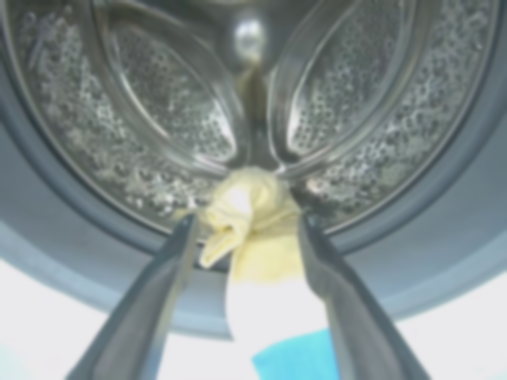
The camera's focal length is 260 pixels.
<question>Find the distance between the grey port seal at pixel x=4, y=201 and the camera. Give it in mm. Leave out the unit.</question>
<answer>142</answer>
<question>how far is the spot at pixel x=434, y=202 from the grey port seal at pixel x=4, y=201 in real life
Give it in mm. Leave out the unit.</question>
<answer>269</answer>
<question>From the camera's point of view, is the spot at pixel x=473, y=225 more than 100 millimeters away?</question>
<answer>yes</answer>
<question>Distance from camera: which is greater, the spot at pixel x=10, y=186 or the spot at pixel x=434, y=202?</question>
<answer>spot at pixel x=434, y=202</answer>
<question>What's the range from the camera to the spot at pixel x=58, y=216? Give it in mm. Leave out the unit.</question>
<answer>174</answer>
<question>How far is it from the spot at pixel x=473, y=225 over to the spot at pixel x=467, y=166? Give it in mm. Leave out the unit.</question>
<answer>42</answer>
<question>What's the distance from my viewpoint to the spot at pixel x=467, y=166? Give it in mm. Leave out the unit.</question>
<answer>161</answer>
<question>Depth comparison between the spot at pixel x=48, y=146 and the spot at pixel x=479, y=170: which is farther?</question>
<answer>spot at pixel x=48, y=146</answer>
